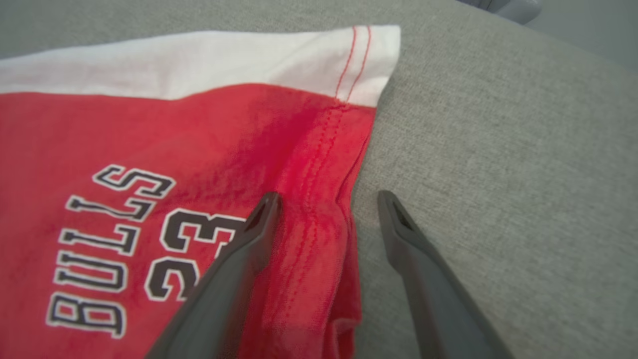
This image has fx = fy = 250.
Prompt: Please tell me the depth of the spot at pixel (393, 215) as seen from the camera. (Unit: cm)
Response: 8.7

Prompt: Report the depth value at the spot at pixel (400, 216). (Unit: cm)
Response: 8.6

